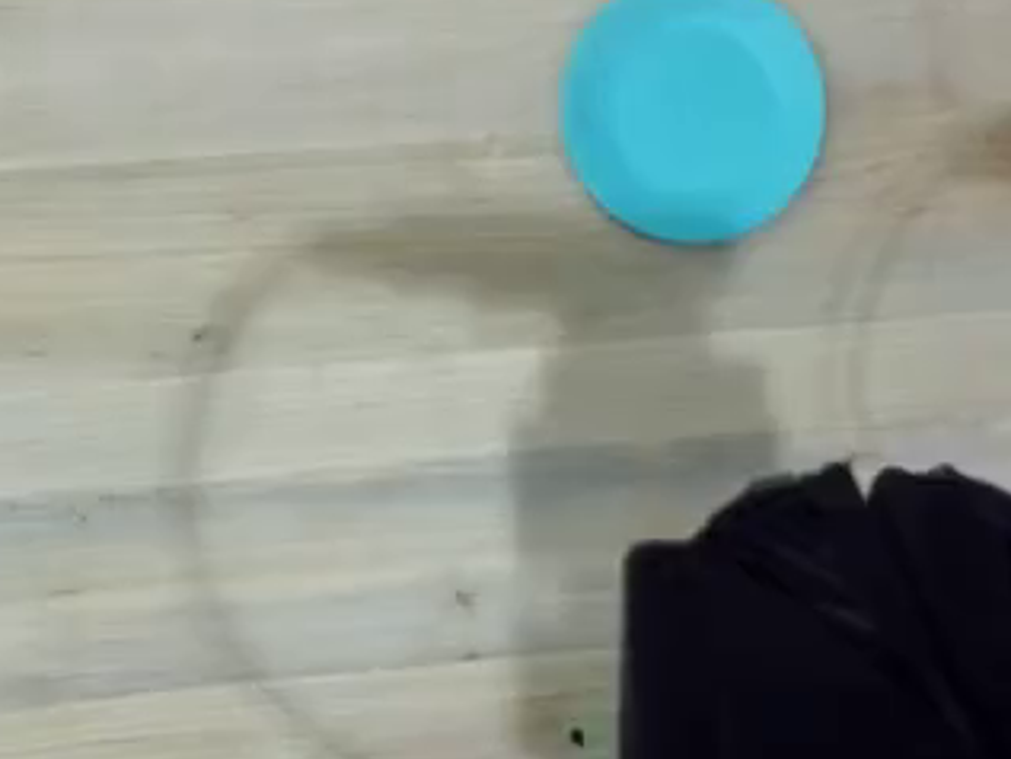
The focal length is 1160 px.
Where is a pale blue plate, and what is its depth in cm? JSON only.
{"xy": [690, 84], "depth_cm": 50.6}
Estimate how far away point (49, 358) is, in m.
0.498
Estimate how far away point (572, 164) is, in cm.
50.4
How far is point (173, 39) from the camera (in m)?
0.490
